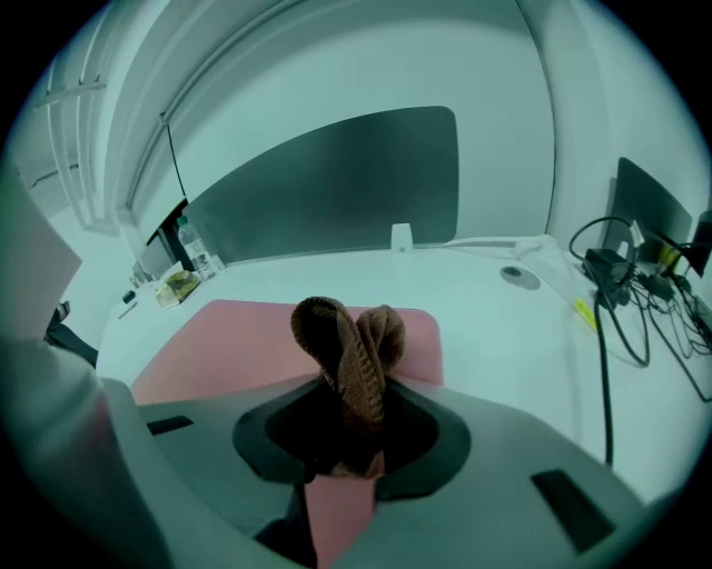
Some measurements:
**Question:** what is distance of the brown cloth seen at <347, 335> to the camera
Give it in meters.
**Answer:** 0.083 m.

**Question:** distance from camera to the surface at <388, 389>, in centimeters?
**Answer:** 8.2 cm.

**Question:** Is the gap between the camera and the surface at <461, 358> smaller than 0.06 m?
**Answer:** No.

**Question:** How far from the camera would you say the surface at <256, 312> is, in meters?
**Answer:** 0.247 m.

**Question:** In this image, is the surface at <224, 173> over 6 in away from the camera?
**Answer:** Yes.

